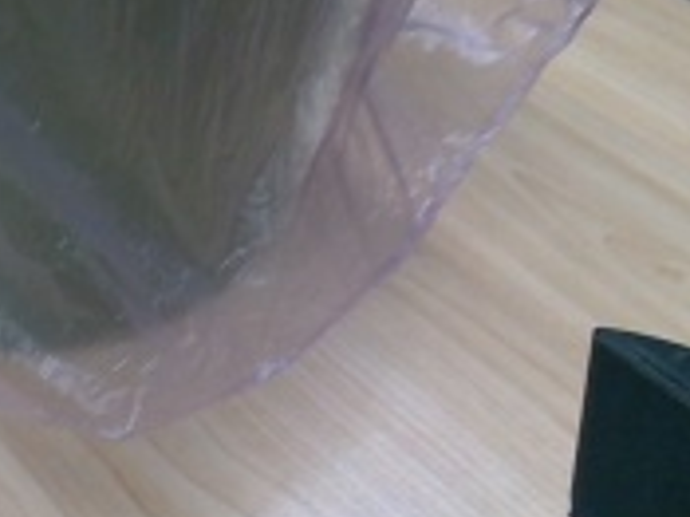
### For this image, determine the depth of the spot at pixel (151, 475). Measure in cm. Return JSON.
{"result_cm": 20.7}

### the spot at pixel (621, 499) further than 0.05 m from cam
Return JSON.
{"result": true}

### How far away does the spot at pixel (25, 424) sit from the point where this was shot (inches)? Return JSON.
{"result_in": 8.2}

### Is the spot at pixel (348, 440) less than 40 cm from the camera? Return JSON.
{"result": true}

